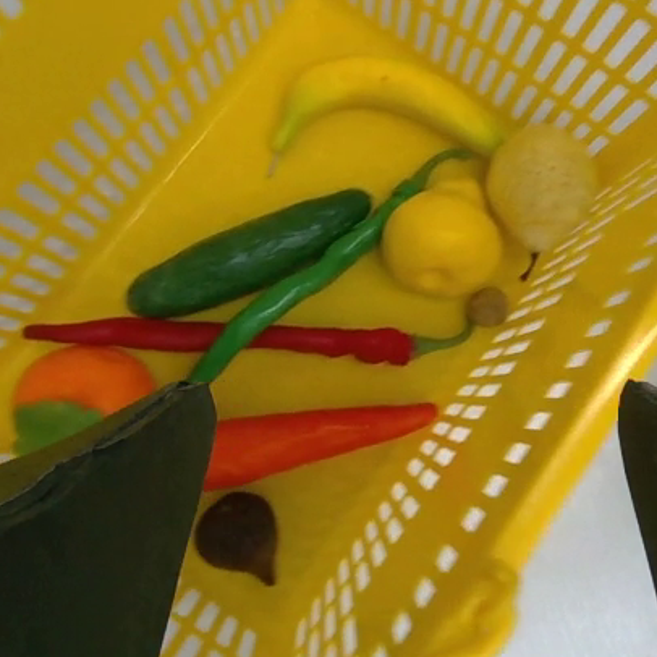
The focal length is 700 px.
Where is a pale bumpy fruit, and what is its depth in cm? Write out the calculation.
Location: (539, 183)
Endpoints: (500, 223), (580, 143)
Apparent size = sqrt((580 - 500)^2 + (223 - 143)^2) = 113 px
Physical size: about 7.4 cm
Distance from the camera = focal length * physical size / apparent size = 700 * 7.4 / 113 = 45.8 cm
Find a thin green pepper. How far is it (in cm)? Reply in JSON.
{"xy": [308, 280], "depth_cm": 44.3}
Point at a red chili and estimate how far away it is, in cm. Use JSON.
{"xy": [259, 340], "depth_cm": 45.6}
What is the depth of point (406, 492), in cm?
39.8
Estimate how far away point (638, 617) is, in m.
0.468
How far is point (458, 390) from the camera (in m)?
0.459
